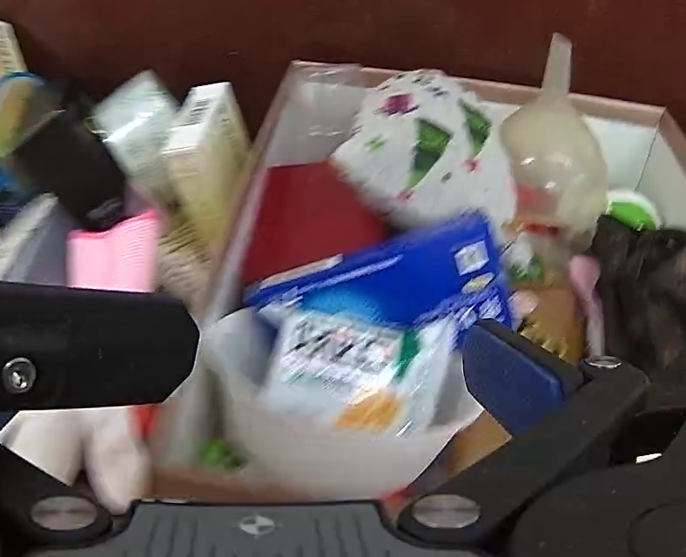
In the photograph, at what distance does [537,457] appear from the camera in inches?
2.88

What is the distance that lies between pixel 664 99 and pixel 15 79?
0.466 m

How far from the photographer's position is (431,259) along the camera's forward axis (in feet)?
0.921

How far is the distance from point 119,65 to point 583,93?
34.3 cm

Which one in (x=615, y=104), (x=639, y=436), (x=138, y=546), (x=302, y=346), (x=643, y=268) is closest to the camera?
(x=138, y=546)

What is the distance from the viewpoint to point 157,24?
430 mm

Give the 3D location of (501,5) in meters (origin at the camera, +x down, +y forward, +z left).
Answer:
(-0.173, 0.390, -0.108)

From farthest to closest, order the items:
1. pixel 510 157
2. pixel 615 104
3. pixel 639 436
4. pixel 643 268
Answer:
pixel 615 104 > pixel 510 157 > pixel 643 268 > pixel 639 436

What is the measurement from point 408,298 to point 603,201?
16.2 centimetres

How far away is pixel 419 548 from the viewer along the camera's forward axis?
0.190 feet

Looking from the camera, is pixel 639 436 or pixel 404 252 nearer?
pixel 639 436

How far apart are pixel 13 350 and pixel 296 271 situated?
0.214m

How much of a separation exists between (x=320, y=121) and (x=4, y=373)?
1.054 ft

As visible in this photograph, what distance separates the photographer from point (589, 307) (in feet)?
1.053

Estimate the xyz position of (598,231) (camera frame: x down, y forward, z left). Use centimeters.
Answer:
(-2.2, 35.4, -14.7)

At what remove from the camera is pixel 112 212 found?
402 millimetres

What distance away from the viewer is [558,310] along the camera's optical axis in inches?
12.98

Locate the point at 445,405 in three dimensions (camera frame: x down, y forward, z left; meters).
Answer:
(0.053, 0.263, -0.042)

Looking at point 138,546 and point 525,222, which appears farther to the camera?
point 525,222

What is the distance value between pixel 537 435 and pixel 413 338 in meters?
0.199

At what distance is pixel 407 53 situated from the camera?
42.0 cm

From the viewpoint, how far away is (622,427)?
0.084 m

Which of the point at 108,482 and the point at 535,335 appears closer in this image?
the point at 108,482
